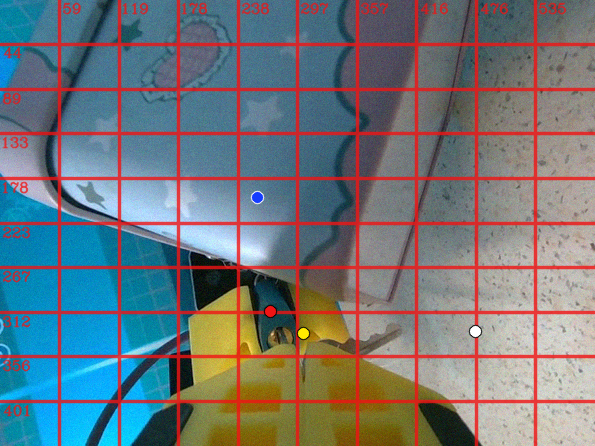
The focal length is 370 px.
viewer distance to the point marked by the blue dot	5.0 cm.
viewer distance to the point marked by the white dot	26.1 cm.
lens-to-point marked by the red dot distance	11.1 cm.
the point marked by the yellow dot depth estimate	11.6 cm.
